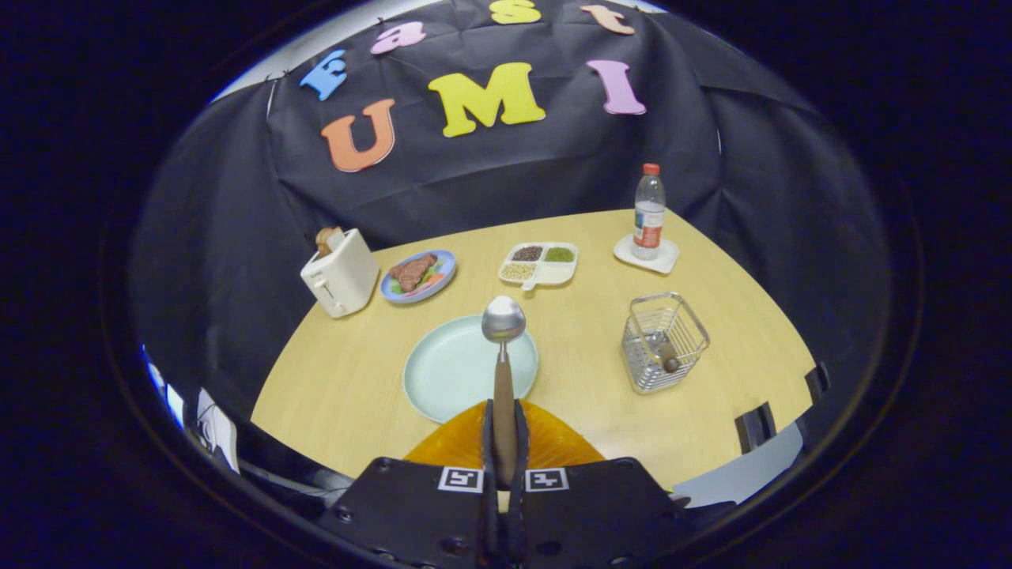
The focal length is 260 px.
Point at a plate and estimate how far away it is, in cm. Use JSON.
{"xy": [451, 360], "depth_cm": 37.9}
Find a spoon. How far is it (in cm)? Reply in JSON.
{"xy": [504, 321], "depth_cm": 19.9}
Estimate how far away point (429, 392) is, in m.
0.333
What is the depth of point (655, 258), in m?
0.492
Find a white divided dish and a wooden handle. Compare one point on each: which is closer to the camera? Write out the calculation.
White divided dish: pixel (553, 273), depth ≈ 51.4 cm
Wooden handle: pixel (504, 420), depth ≈ 11.5 cm
Comparison: 11.5 < 51.4
Closer to the camera: wooden handle
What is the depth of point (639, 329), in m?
0.268
